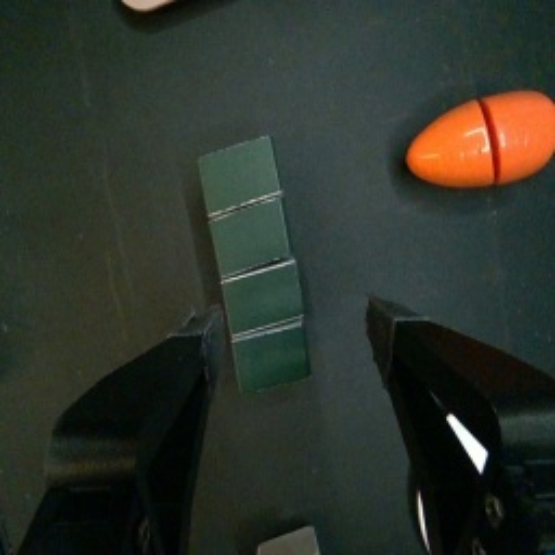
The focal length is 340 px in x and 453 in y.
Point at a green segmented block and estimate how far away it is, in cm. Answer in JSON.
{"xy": [250, 265], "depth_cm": 16.5}
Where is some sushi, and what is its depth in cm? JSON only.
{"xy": [486, 139], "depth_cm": 17.6}
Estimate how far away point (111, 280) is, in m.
0.195
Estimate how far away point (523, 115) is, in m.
0.175
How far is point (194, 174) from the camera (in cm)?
19.6
